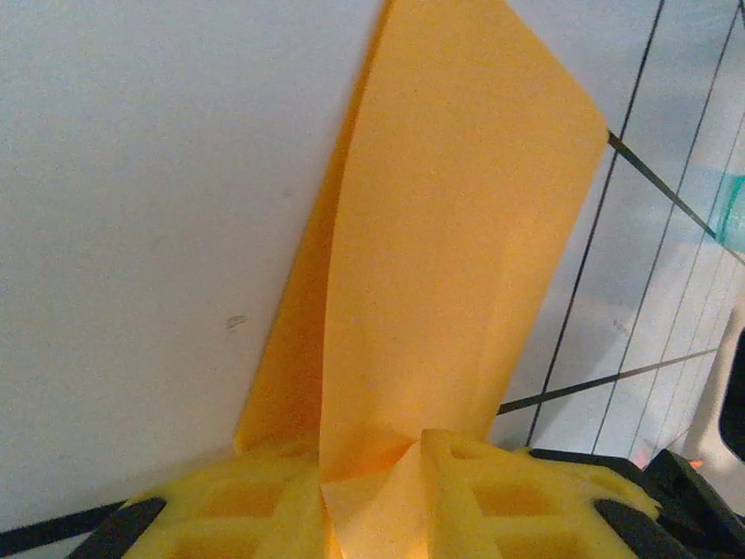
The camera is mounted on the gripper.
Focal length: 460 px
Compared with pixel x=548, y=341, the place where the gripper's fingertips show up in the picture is lower.
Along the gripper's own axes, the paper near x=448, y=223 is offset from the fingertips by 17 millimetres to the right, 37 millimetres up and 34 millimetres forward.
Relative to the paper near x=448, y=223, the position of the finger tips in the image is lower.
